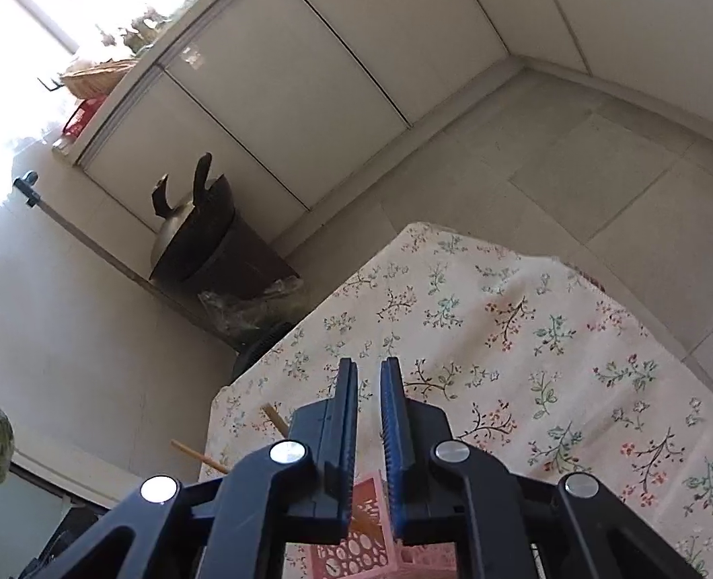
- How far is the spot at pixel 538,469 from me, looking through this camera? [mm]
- That's 280 mm.
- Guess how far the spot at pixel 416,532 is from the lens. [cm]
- The camera is 6.7 cm from the spot at pixel 416,532.
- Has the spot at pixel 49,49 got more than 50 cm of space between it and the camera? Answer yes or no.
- Yes.
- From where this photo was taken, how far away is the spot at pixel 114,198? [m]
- 1.085 m.
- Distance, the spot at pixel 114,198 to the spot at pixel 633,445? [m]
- Estimated: 1.322 m.
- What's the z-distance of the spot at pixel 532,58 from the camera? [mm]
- Maybe 964 mm.
